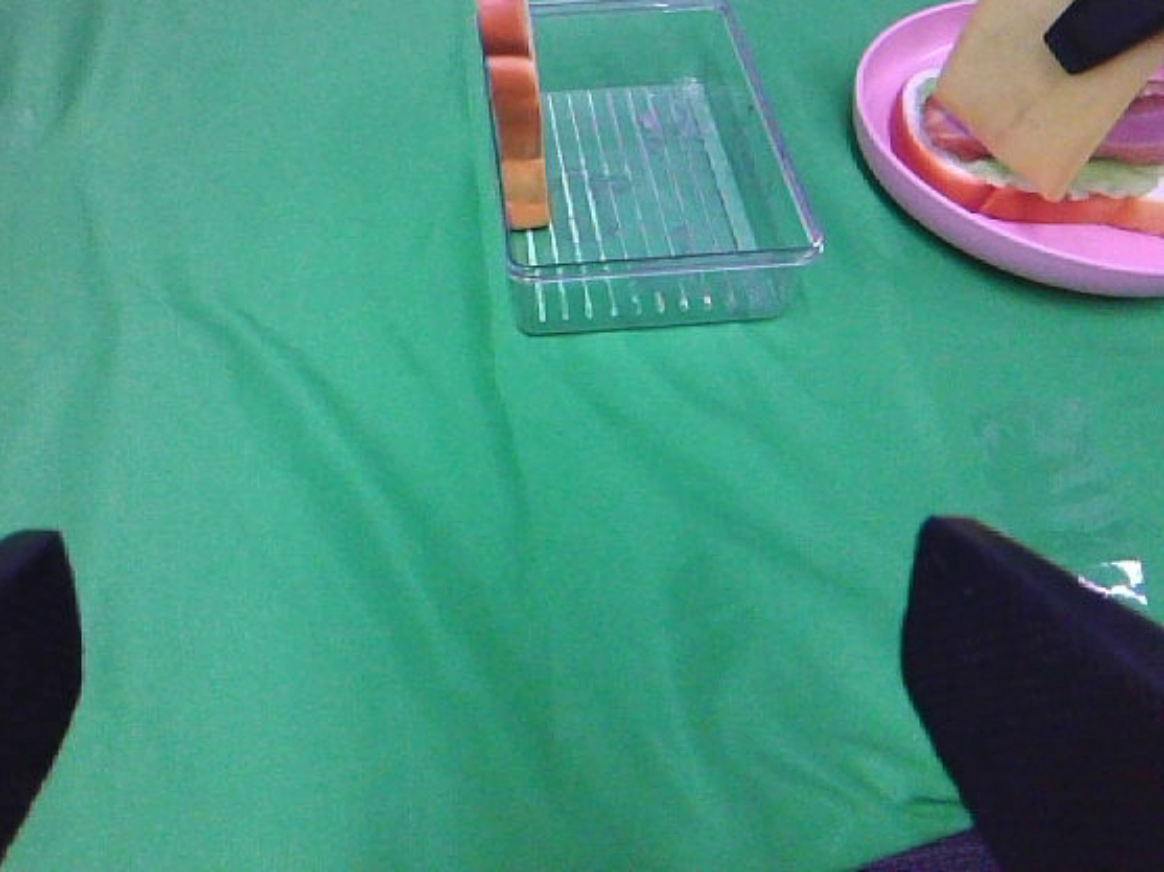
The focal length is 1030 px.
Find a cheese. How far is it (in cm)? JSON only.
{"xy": [1041, 118], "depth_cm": 45.9}
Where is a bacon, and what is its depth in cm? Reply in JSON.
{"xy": [1133, 141], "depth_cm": 48.7}
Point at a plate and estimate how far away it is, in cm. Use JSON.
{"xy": [1073, 256], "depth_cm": 44.5}
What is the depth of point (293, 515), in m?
0.403
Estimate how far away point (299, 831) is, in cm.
33.2
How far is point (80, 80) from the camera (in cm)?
57.4
